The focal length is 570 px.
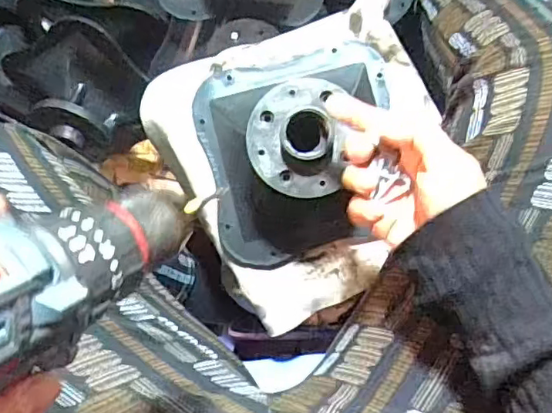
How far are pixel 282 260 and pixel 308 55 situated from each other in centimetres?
19.6

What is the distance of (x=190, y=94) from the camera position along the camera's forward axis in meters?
0.552

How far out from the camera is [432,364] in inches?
15.68

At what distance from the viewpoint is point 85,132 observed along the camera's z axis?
2.189 ft

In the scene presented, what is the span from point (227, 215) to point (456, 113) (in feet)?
0.726

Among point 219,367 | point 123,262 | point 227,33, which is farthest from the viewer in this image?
point 227,33

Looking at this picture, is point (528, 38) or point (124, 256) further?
point (528, 38)

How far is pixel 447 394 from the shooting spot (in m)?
0.389

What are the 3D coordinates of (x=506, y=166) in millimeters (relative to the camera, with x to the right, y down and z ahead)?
(164, -28, 408)

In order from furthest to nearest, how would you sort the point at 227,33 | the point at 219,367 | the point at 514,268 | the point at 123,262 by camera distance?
the point at 227,33, the point at 219,367, the point at 514,268, the point at 123,262

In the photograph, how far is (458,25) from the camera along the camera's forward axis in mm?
527

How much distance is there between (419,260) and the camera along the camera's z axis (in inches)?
13.99

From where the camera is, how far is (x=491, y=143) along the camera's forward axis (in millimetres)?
422

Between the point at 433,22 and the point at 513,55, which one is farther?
the point at 433,22

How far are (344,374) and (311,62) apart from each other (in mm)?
285

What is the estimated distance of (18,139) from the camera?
0.442 metres

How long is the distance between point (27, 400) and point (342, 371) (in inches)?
10.63

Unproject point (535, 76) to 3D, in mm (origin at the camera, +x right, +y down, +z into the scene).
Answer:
(188, -94, 415)

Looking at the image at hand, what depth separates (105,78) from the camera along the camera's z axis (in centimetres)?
66.7

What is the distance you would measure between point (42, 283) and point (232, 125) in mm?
347

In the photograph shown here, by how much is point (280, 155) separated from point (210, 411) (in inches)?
8.05

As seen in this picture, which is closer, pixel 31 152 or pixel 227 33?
pixel 31 152

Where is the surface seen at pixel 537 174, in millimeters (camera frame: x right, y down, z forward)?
(180, -22, 393)
